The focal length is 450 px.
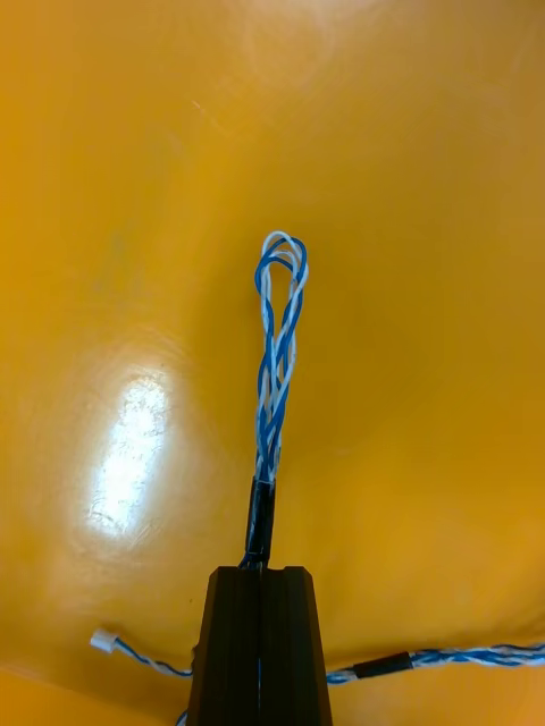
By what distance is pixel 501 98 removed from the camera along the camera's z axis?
10.5cm

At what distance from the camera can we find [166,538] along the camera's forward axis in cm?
14.5

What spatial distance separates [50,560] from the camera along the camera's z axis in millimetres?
150

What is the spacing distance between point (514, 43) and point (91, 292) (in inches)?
4.71

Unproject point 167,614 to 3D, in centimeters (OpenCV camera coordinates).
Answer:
(-3.3, 8.7, 15.4)

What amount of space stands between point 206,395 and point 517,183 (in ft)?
0.322

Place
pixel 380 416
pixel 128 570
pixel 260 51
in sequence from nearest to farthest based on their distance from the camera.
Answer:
pixel 260 51 → pixel 380 416 → pixel 128 570

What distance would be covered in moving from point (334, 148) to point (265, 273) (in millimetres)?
35

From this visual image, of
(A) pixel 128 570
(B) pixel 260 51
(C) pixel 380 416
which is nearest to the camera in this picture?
(B) pixel 260 51

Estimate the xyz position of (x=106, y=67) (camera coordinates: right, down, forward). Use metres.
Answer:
(-0.038, -0.071, 0.106)

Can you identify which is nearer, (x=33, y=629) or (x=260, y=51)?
(x=260, y=51)

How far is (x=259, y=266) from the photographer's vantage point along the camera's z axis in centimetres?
11.8

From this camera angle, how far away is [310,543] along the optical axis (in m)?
0.143

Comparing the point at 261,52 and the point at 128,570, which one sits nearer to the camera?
the point at 261,52

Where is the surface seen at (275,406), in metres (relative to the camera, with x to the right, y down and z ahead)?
(0.004, 0.013, 0.129)

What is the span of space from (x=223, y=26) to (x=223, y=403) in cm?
9.4

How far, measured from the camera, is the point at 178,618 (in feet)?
0.506

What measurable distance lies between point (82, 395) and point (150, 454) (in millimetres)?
27

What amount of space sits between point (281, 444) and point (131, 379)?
4.7 centimetres

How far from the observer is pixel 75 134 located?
0.111m

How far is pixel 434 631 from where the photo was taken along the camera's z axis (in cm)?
15.1

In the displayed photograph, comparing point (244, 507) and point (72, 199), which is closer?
point (72, 199)

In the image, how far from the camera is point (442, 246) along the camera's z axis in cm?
11.5
